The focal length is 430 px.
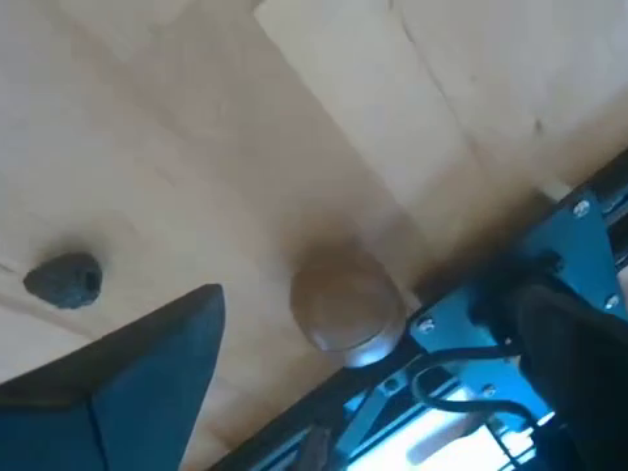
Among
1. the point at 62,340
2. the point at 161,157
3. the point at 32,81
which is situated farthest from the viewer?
the point at 62,340

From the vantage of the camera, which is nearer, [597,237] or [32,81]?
[32,81]

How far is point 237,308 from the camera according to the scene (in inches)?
8.77

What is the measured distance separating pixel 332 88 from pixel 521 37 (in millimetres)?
90

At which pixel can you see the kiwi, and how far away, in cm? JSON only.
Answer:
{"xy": [346, 310], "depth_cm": 19.1}

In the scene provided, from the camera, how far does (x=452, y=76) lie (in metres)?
0.186

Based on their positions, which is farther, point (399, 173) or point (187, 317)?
point (399, 173)

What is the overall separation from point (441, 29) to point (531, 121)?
0.240 feet

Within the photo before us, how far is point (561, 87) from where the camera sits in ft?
0.666

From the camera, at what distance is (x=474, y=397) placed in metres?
0.252

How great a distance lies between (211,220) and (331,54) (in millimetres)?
87

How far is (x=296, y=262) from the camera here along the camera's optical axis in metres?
0.217

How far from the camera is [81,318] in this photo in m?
0.201

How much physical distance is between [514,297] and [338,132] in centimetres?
13.5

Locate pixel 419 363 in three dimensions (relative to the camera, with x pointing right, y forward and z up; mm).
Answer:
(58, 229, -70)

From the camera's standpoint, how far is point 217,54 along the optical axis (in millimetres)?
159

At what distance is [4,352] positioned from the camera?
0.658ft

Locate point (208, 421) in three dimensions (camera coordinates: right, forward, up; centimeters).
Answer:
(-6.3, 26.2, -11.3)
